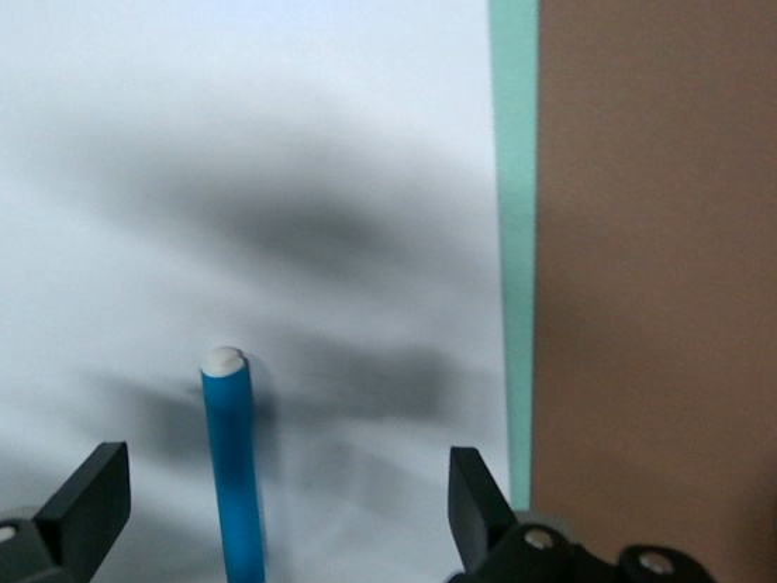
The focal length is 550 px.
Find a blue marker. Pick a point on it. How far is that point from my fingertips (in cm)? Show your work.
Where the fingertips would meet: at (294, 459), depth ~ 16.4 cm
Blue marker: at (224, 371), depth ~ 19.4 cm
Ahead = object depth - fingertip depth = 19.4 - 16.4 = 3.0 cm
Right of the fingertips ~ -2.7 cm
Down from the fingertips ~ -2.1 cm
Distance = sqrt(ahead**2 + right**2 + down**2) = sqrt(3.0**2 + (-2.7)**2 + (-2.1)**2) = 4.5 cm
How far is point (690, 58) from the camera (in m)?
0.178
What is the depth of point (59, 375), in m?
0.205
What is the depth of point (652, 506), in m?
0.215
